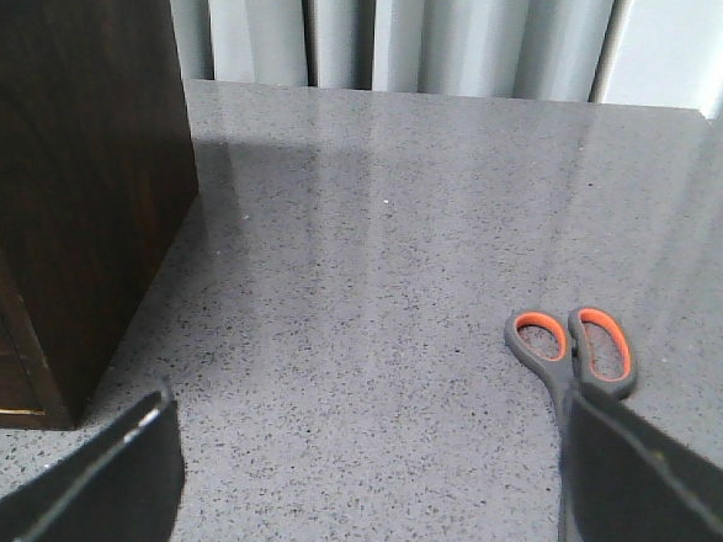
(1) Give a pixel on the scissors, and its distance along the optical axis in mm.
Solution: (568, 360), 362 mm
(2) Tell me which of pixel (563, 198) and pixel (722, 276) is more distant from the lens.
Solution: Pixel (563, 198)
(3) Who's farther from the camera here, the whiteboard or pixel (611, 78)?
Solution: No whiteboard in view
